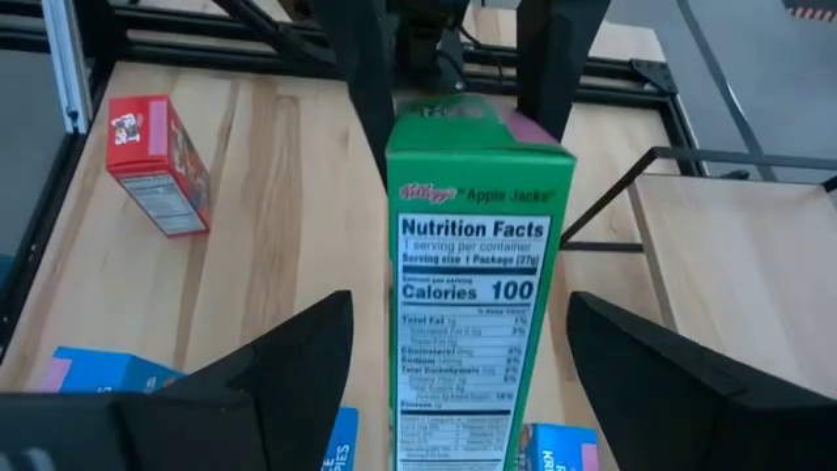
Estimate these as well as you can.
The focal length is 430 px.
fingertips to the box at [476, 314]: 0.005 meters
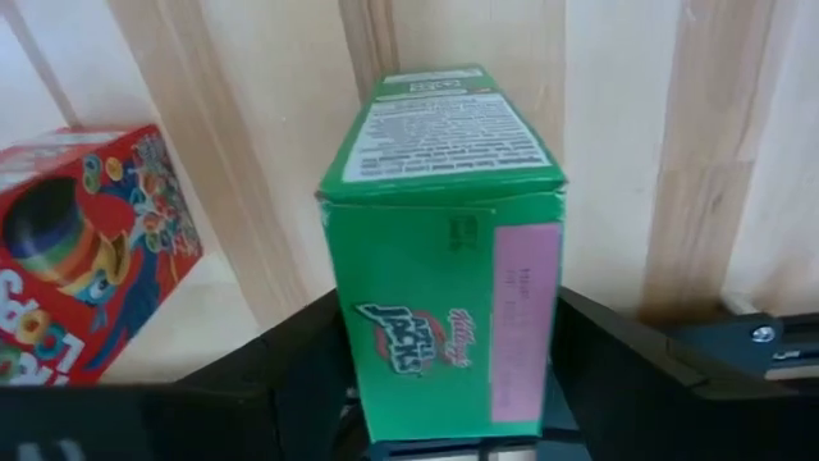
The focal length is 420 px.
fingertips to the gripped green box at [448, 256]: 0.036 meters
